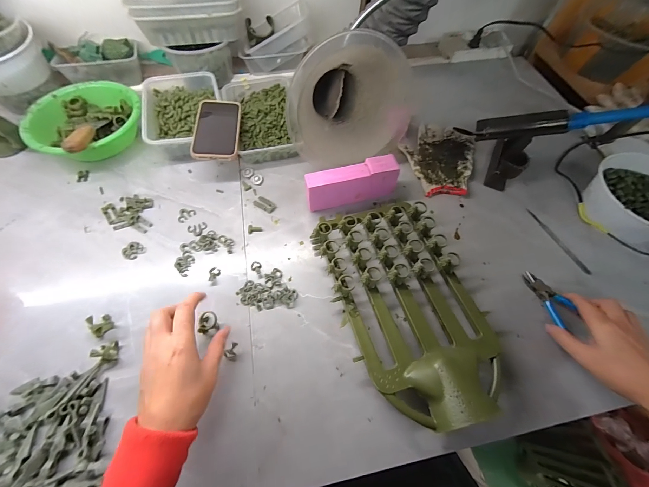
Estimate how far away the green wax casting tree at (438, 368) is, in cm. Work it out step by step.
Edge pixels: (371, 209), (453, 431)
Physical span parallel to the image plane: about 34.5 cm
Span in pixels = sqrt((453 - 371)^2 + (431 - 209)^2) = 237 px
Focal length: about 270 px
Distance = focal length * physical span / span in pixels = 270 * 34.5 / 237 = 39.3 cm
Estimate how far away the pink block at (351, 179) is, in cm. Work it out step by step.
Edge pixels: (306, 195), (399, 171)
Physical span parallel to the image plane: about 17.2 cm
Span in pixels = sqrt((399 - 306)^2 + (195 - 171)^2) = 96 px
Distance = focal length * physical span / span in pixels = 270 * 17.2 / 96 = 48.4 cm
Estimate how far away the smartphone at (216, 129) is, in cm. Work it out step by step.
Edge pixels: (215, 100), (215, 159)
Physical span parallel to the image plane: about 11.1 cm
Span in pixels = 159 - 100 = 59 px
Distance = focal length * physical span / span in pixels = 270 * 11.1 / 59 = 50.8 cm
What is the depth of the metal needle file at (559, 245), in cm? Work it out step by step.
Edge pixels: (526, 209), (590, 275)
Physical span parallel to the image plane: about 16.3 cm
Span in pixels = sqrt((590 - 526)^2 + (275 - 209)^2) = 92 px
Distance = focal length * physical span / span in pixels = 270 * 16.3 / 92 = 47.8 cm
